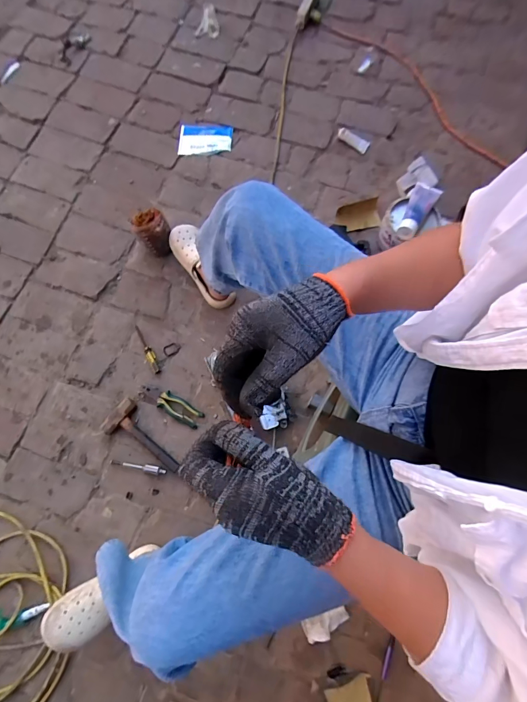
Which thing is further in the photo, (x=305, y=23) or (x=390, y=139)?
(x=305, y=23)

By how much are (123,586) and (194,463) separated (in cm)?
43.6

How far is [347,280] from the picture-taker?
29.2cm

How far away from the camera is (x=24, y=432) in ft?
3.027

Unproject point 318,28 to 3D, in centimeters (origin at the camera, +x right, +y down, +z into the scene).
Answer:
(20.4, -118.9, 132.7)

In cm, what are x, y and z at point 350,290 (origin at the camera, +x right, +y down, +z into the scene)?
(7.2, -5.0, 29.0)

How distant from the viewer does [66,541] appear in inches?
33.38

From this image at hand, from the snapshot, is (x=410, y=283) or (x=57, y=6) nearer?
(x=410, y=283)

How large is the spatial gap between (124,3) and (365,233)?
1.249m

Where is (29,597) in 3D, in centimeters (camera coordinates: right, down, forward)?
(-55.1, 58.1, 80.9)

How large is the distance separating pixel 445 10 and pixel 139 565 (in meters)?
2.004

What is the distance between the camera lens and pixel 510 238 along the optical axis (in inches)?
9.88

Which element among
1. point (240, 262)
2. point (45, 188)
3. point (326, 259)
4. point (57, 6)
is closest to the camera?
point (326, 259)

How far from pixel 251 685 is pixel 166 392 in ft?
2.317

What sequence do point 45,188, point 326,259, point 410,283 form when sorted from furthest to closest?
point 45,188 → point 326,259 → point 410,283

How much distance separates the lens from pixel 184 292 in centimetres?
102.9

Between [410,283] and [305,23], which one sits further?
[305,23]

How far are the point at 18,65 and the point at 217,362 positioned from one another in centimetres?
165.4

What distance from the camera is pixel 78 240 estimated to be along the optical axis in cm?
107.5

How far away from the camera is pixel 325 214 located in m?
1.081

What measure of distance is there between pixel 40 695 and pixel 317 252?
1.118 metres

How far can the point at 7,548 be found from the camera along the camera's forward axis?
2.777 ft

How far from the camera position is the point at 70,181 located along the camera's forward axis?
1.142 m
